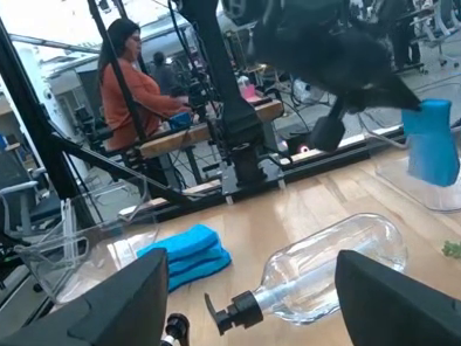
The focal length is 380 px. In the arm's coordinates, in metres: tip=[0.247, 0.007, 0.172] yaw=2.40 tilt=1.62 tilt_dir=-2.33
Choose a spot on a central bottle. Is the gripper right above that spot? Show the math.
Central bottle: at (322, 281)
Spot straight below the gripper: below the picture
Gap right in the picture ≈ 0.050 m
Gap up in the picture ≈ 0.222 m
Picture right, in the arm's axes = (cos(yaw), sin(yaw)) = (cos(2.40), sin(2.40)) = (-0.737, 0.675)
Picture up, in the arm's axes = (-sin(yaw), cos(yaw)) = (-0.675, -0.737)
Move = gap right × picture right + gap up × picture up = 0.050 × (-0.737, 0.675) + 0.222 × (-0.675, -0.737) = (-0.187, -0.130) m
New position = tip + move = (0.247, 0.007) + (-0.187, -0.130) = (0.060, -0.123) m
Length of the move = √((-0.187)² + (-0.130)²) = 0.228 m
Lined up (within 0.02 m)? 0.228 ≥ 0.02, so no
